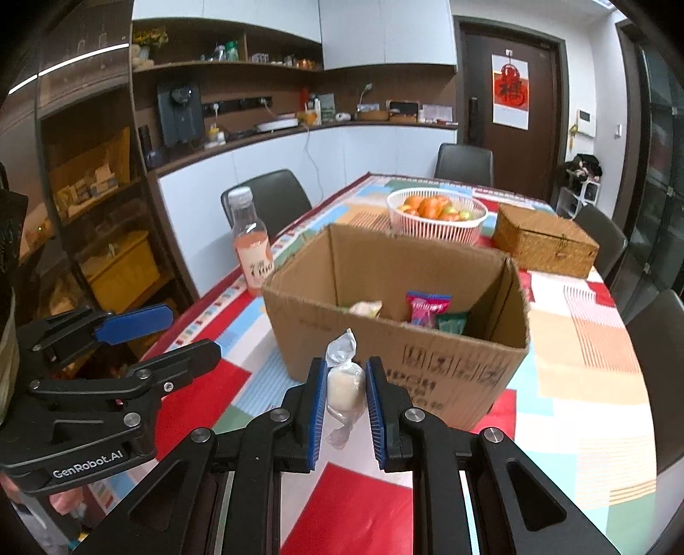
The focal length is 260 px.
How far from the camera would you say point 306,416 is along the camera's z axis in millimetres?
76

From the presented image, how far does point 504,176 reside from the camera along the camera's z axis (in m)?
1.919

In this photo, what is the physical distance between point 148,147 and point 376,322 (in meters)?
1.188

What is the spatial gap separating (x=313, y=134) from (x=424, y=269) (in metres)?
1.595

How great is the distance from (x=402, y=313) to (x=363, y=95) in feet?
7.396

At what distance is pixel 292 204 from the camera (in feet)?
3.253

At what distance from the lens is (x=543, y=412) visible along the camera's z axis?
9.62 inches

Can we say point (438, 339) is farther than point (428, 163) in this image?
No

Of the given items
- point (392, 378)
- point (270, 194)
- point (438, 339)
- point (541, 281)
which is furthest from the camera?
point (270, 194)

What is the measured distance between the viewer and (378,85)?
5.555ft

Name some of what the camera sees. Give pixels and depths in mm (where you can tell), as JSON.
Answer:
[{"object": "pale wrapped snack", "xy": [365, 308]}, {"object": "open brown cardboard box", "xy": [396, 325], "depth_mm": 185}, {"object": "clear twisted wrapper", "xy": [344, 386]}, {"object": "pink snack packet", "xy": [428, 307], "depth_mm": 321}, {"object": "green packet", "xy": [453, 322], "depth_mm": 310}]

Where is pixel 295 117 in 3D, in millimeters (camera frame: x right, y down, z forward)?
(-356, -1262, 1548)

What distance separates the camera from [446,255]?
11.36 inches

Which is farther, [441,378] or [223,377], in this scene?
[223,377]

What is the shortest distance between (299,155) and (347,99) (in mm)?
1015

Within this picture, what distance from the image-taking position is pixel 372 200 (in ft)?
2.835

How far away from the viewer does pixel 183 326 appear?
1.364 ft

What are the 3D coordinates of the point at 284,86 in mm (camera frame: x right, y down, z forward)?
(-501, -1698, 1609)
